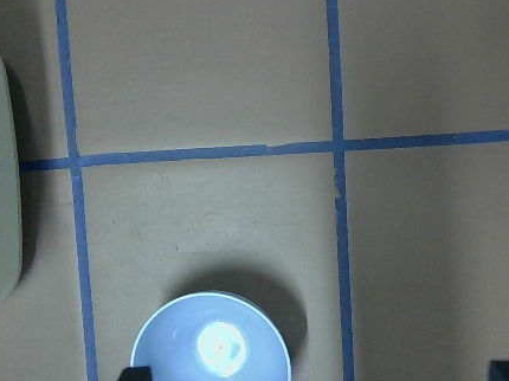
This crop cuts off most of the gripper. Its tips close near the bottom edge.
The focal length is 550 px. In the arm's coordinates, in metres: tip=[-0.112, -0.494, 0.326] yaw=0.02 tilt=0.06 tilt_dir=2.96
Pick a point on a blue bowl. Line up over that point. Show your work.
Blue bowl: at (217, 356)
Where the gripper would land: (308, 207)
Offset right in the picture ≈ -0.085 m
Offset up in the picture ≈ -0.138 m
Picture right, in the arm's axes = (cos(yaw), sin(yaw)) = (cos(0.02), sin(0.02)) = (1.000, 0.020)
Picture up, in the arm's axes = (-sin(yaw), cos(yaw)) = (-0.020, 1.000)
Move = offset right · picture right + offset up · picture up = -0.085 · (1.000, 0.020) + (-0.138) · (-0.020, 1.000) = (-0.082, -0.140) m
Goal = tip + move = (-0.112, -0.494) + (-0.082, -0.140) = (-0.194, -0.634) m
Length of the move = √((-0.082)² + (-0.140)²) = 0.162 m
Already lined up (within 0.02 m)? 0.162 ≥ 0.02, so no
